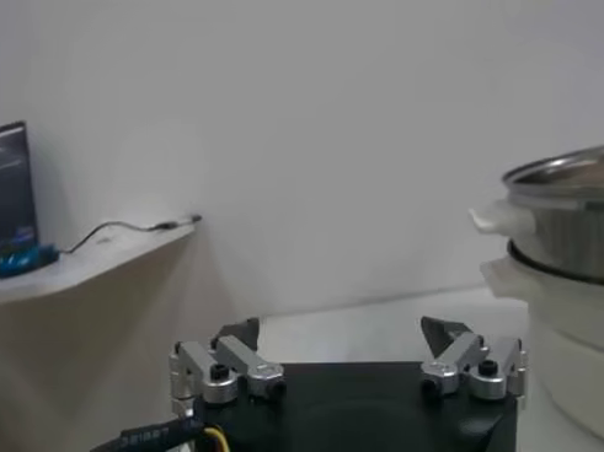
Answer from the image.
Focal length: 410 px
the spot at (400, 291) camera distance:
72.2 cm
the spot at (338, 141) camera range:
69.4 cm
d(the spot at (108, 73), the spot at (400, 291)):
66.6 cm
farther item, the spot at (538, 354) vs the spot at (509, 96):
The spot at (509, 96)
